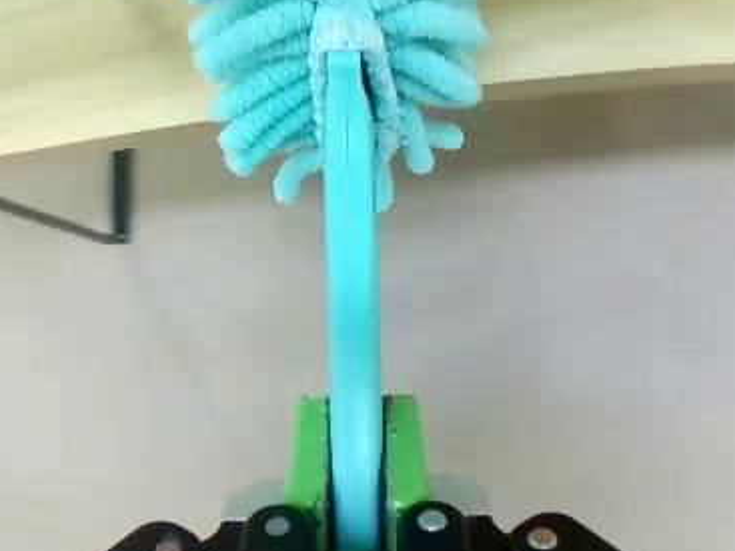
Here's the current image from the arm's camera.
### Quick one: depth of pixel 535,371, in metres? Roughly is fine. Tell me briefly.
Pixel 535,371 has a depth from the camera of 0.35 m.

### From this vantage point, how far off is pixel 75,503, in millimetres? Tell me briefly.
The estimated depth of pixel 75,503 from the camera is 390 mm.

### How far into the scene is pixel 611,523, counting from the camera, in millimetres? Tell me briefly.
Seen from the camera, pixel 611,523 lies at a depth of 339 mm.

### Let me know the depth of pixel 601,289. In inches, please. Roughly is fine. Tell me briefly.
Pixel 601,289 lies at roughly 14 in from the camera.

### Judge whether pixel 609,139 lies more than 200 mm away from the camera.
yes

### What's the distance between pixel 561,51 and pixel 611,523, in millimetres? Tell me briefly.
Pixel 561,51 and pixel 611,523 sit about 244 mm from each other.

